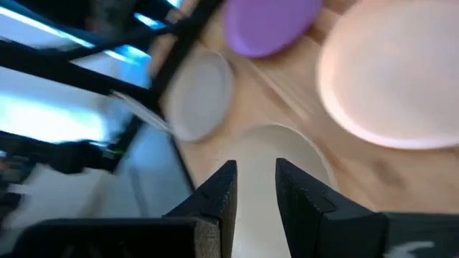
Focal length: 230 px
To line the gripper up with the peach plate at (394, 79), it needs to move 163 mm to the right.
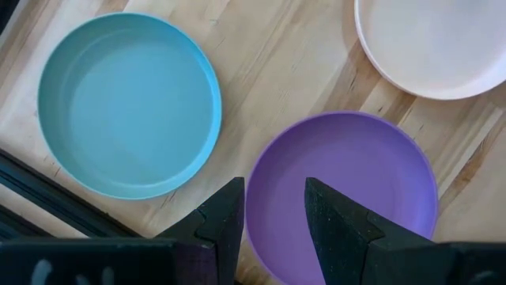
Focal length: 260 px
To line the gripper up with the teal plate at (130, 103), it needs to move 143 mm to the left.
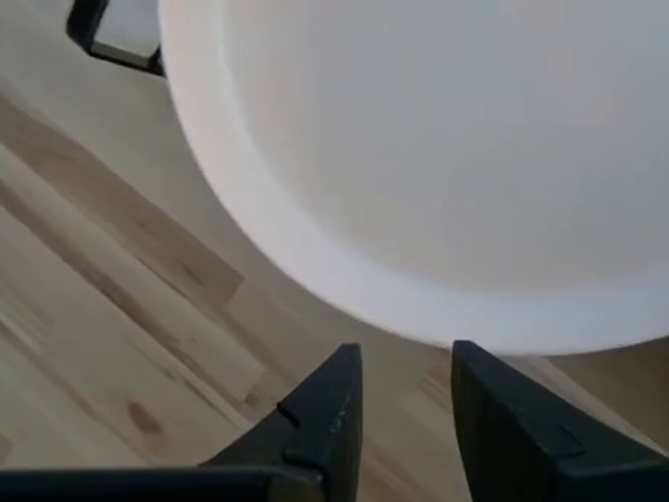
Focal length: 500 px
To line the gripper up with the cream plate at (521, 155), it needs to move 36 mm to the right.
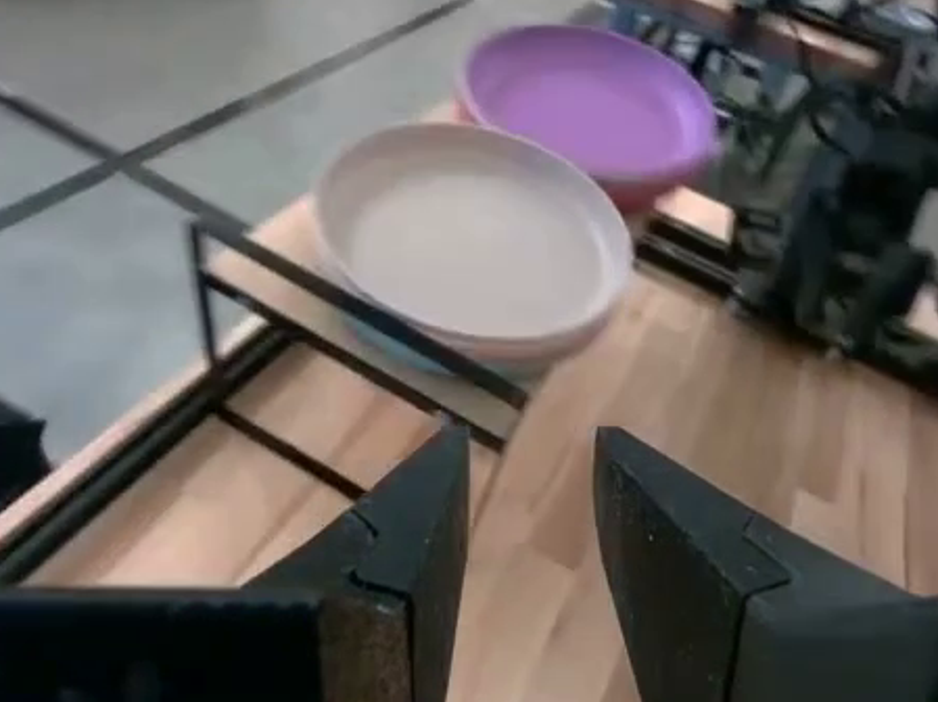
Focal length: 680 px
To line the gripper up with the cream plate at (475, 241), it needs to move 13 mm to the left.
